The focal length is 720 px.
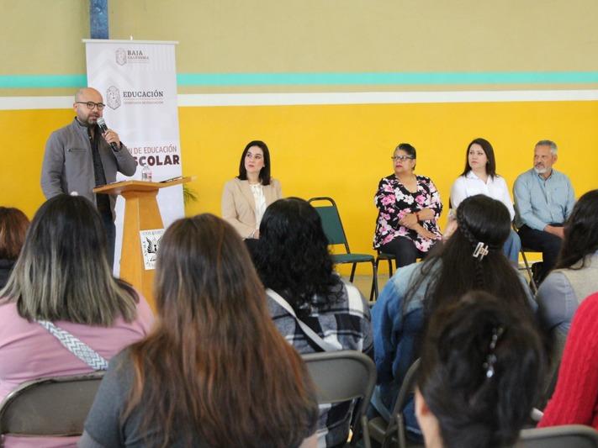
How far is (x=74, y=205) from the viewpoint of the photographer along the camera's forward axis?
188 cm

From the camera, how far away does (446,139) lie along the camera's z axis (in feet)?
22.6

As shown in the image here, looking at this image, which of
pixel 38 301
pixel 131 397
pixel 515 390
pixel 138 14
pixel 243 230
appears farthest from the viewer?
pixel 138 14

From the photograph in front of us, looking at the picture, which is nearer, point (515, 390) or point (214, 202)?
point (515, 390)

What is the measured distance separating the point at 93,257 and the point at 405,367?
0.97 m

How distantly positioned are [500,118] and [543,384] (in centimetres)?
631

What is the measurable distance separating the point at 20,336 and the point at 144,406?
25.7 inches

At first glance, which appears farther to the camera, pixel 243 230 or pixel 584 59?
pixel 584 59

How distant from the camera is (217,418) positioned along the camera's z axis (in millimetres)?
1250

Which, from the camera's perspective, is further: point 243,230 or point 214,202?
point 214,202

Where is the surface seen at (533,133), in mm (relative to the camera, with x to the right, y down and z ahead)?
(2280, -883, 6993)

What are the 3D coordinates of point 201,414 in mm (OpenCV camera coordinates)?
(-167, 327, 1242)

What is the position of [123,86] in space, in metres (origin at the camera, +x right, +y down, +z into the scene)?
(-1.41, -1.10, 5.80)

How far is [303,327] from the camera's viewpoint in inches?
75.9

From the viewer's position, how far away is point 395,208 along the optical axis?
18.2ft

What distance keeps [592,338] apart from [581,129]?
6.01m

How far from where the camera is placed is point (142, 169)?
19.1ft

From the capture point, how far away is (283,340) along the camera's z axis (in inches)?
54.0

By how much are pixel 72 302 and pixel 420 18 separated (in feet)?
18.6

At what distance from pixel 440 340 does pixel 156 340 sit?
548 millimetres

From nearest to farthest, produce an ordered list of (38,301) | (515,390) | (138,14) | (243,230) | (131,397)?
(515,390)
(131,397)
(38,301)
(243,230)
(138,14)

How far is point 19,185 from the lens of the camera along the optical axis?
6114 mm

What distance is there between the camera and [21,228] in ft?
8.26
